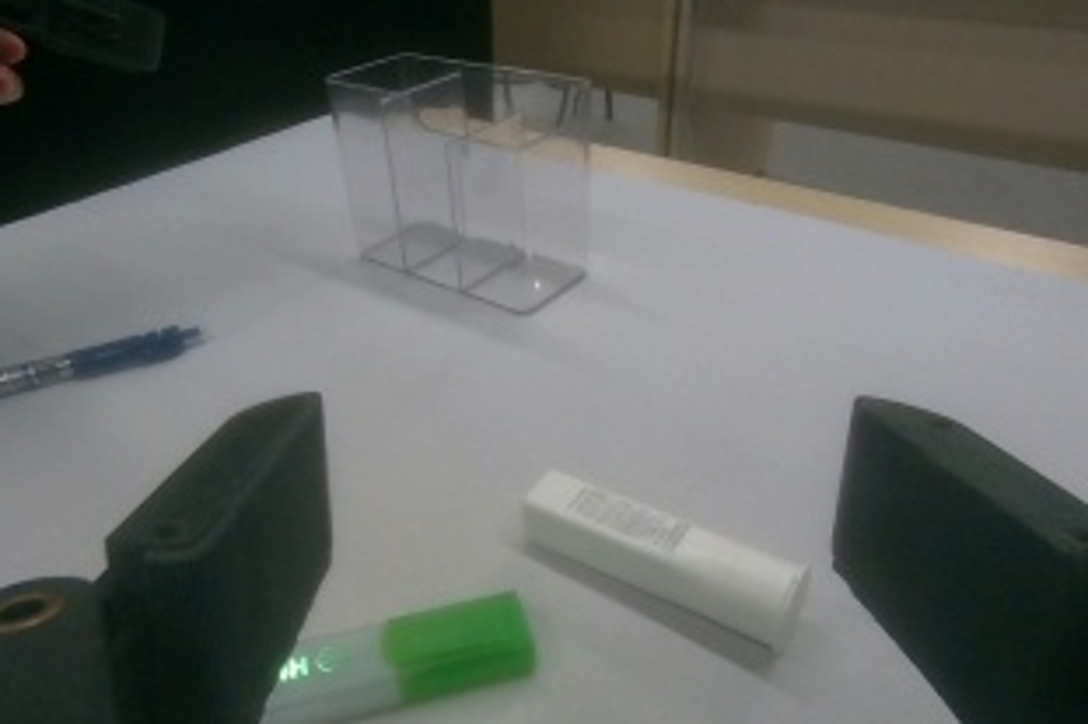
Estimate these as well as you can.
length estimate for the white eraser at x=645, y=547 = 89 millimeters.
